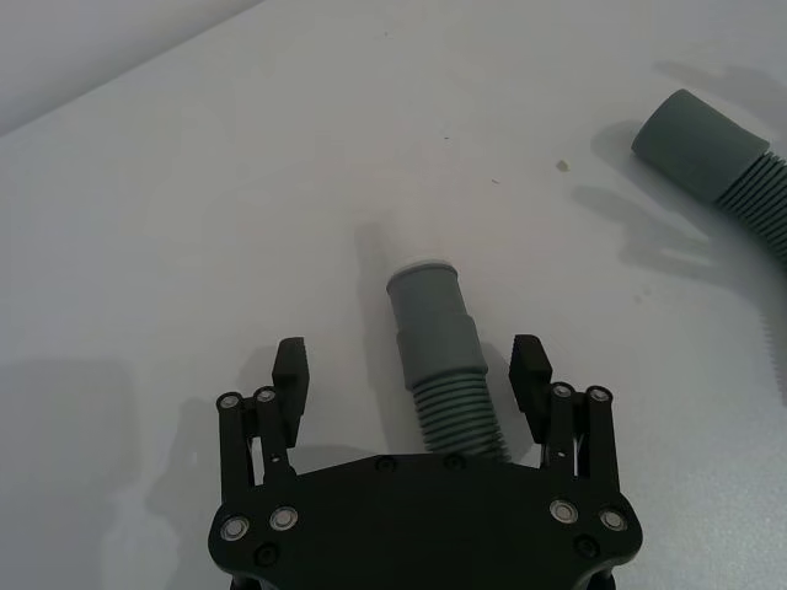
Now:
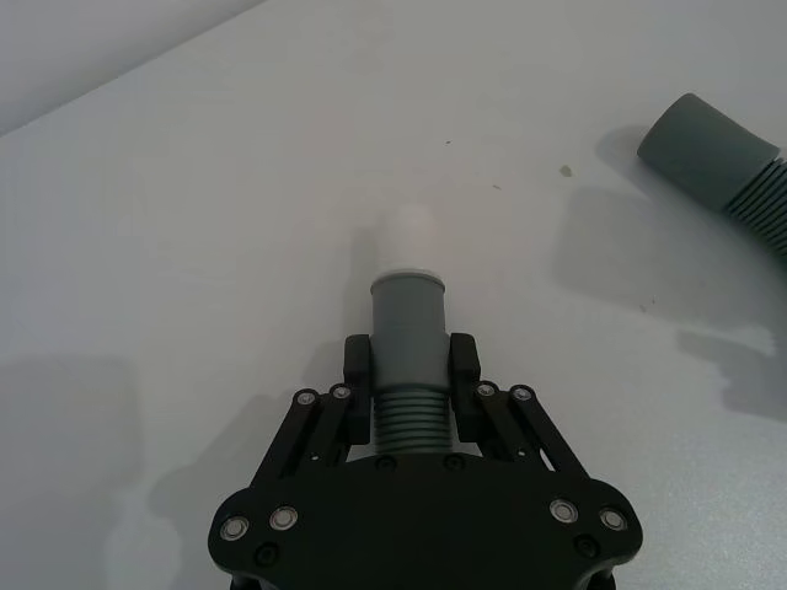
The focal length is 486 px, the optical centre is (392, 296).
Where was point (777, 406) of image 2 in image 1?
[767, 393]
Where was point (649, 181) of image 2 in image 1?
[644, 175]
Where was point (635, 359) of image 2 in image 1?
[629, 348]
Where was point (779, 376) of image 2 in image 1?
[769, 365]
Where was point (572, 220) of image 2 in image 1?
[568, 213]
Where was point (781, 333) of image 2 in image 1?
[771, 323]
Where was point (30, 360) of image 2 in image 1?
[41, 349]
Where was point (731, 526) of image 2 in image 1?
[721, 508]
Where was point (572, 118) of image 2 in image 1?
[568, 114]
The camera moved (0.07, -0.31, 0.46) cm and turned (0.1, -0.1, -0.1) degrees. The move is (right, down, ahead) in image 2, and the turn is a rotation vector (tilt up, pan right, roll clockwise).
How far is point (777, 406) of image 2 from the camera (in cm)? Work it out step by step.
In image 1: (767, 393)
Lens distortion: small
Corrected for the turn = (767, 393) rotated by (-0.1, 0.1, 0.1) degrees = (768, 395)
Shift in y = 395 - 406 = -11 px
Pixels from centre = 395 - 296 = 99 px
Depth = (focal length × move down - pixels from centre × move ahead) / shift = (486 × (-0.31) - 99 × 0.46) / (-11) = (-150.66 - 45.54) / (-11) = -196.2 / (-11) = 17.8 cm
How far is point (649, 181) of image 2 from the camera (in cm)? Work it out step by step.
In image 1: (644, 175)
Lens distortion: small
Corrected for the turn = (644, 175) rotated by (-0.1, 0.1, 0.1) degrees = (645, 176)
Shift in y = 176 - 181 = -5 px, too small to triangulate
Depth by eye ≈ 21.1 cm
